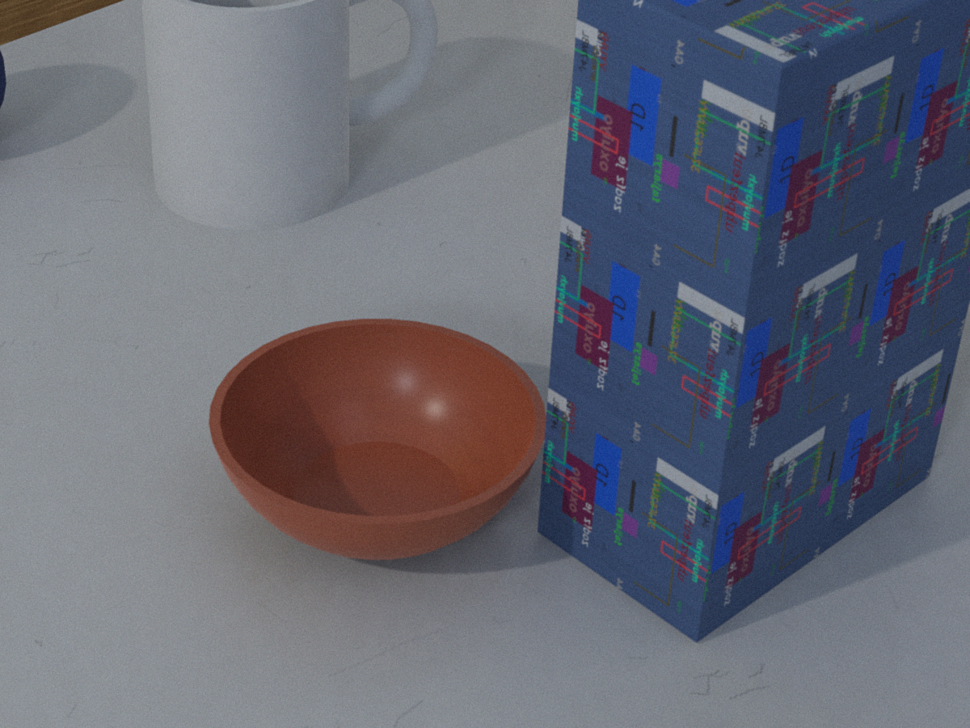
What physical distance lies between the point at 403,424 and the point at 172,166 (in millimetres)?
150

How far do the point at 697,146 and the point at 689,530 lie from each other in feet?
0.346

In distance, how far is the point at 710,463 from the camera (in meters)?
0.461

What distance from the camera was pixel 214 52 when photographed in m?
0.609

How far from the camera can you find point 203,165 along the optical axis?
2.085 ft

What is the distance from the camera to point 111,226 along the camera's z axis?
0.646m

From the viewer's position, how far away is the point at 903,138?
44.7cm

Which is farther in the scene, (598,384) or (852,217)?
(598,384)

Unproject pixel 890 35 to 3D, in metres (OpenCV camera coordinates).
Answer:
(0.090, -0.073, 0.421)

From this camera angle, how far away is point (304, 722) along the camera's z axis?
0.465 meters

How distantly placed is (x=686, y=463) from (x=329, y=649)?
0.104 meters

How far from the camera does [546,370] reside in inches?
23.19

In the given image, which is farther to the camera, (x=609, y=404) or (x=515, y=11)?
(x=515, y=11)

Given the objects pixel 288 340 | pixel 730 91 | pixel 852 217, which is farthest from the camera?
pixel 288 340

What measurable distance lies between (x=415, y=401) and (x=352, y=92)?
216 millimetres

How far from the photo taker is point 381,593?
50.4cm

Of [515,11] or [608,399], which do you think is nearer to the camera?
[608,399]

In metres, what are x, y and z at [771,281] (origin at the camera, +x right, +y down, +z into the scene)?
(0.066, -0.019, 0.434)

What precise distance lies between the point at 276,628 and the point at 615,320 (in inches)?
4.72

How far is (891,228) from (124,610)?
0.219m

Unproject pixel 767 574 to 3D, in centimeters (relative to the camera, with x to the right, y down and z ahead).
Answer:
(7.5, 5.6, 50.4)

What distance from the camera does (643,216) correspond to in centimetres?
44.4

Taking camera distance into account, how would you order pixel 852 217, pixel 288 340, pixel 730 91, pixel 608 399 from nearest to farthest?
pixel 730 91 → pixel 852 217 → pixel 608 399 → pixel 288 340
